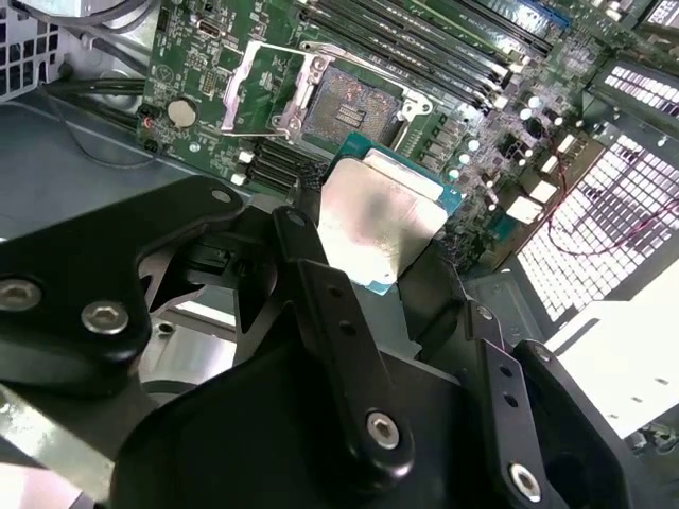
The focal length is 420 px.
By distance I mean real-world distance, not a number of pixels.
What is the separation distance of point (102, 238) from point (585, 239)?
0.284 metres

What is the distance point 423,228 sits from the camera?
14.7 centimetres

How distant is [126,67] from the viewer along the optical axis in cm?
30.9

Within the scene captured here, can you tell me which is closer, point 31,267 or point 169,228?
point 31,267

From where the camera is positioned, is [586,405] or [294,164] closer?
[586,405]

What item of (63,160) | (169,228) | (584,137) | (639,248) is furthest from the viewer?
(584,137)

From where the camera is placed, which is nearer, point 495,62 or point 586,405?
point 586,405

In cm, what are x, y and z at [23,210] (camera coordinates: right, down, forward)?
(-17.1, -2.3, 22.7)

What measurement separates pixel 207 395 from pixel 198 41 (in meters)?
0.285

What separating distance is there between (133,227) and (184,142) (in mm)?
266

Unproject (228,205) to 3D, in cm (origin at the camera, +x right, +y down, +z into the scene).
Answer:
(-2.7, -1.2, 10.3)

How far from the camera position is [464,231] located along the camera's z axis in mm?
366

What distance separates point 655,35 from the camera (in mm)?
215

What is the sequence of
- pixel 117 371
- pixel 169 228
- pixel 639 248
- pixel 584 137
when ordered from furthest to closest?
1. pixel 584 137
2. pixel 639 248
3. pixel 169 228
4. pixel 117 371

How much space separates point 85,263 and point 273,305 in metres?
0.037

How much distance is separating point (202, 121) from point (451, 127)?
185 millimetres

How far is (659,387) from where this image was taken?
47.7cm

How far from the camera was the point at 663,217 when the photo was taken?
0.227 meters

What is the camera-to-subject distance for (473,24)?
0.270 metres

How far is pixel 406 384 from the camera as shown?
80 millimetres

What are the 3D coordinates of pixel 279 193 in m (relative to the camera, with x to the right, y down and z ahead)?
(-0.047, -0.048, 0.344)

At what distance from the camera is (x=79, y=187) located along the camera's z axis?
0.865 ft
